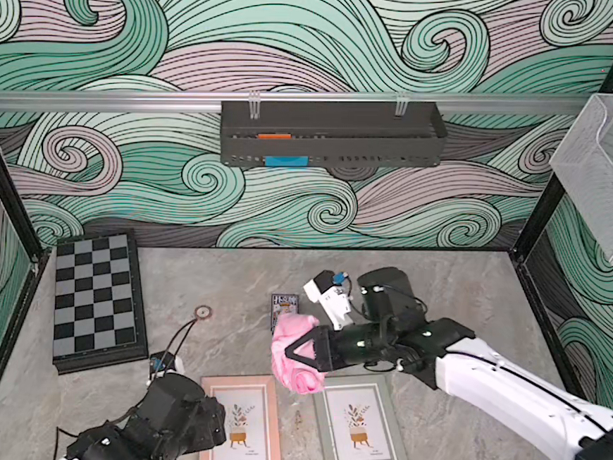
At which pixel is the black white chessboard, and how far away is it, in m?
(98, 313), 1.066 m
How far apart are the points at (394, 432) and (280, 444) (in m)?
0.207
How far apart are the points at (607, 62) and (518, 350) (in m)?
0.563
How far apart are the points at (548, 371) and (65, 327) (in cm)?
98.2
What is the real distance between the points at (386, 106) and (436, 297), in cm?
43.8
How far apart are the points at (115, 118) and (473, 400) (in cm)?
83.0
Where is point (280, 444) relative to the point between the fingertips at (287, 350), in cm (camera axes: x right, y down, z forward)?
-0.7, 17.6, 8.6
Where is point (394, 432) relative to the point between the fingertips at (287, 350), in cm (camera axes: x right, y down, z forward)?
19.9, 15.9, 10.2
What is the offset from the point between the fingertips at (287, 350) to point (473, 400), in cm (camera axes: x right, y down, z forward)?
19.5, 2.8, -24.2
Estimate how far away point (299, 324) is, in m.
0.797
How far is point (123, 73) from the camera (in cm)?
94.8
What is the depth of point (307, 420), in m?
0.956
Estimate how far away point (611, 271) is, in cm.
97.0
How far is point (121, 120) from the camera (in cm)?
102.2
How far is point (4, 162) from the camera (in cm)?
108.6
